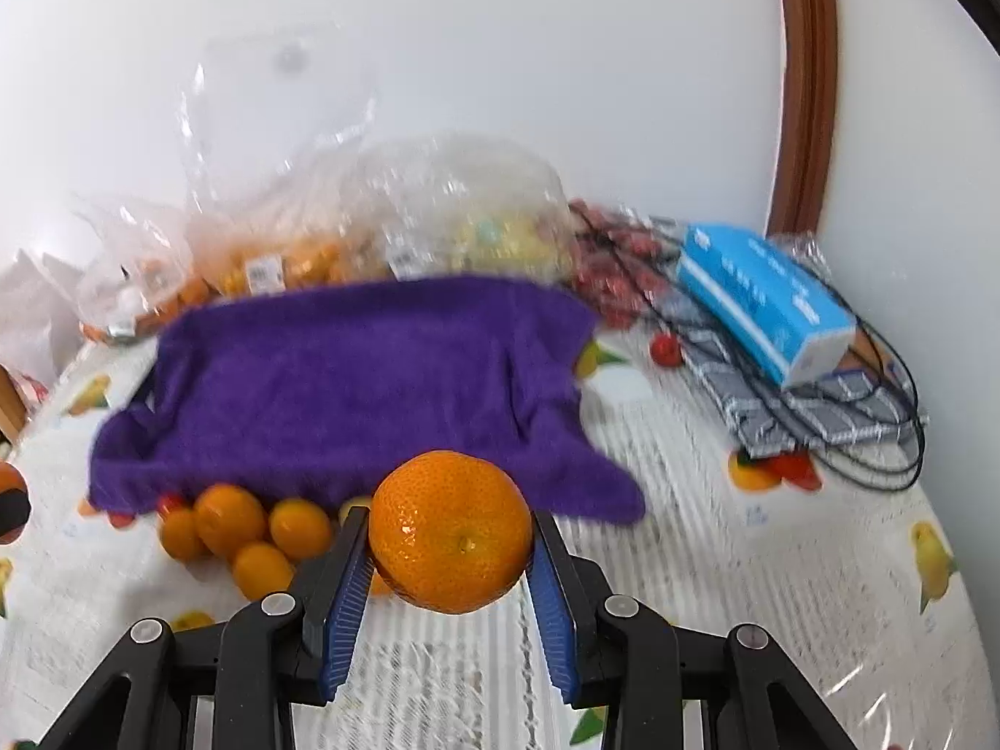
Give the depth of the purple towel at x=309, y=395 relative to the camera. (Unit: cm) Roughly 33.2 centimeters from the viewpoint.
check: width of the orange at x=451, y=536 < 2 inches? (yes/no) Yes
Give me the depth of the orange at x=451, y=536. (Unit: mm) 95 millimeters, roughly.
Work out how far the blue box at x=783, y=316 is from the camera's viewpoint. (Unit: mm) Maybe 254 millimeters.
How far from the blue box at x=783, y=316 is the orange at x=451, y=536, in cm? Somewhere around 30.3 centimeters.
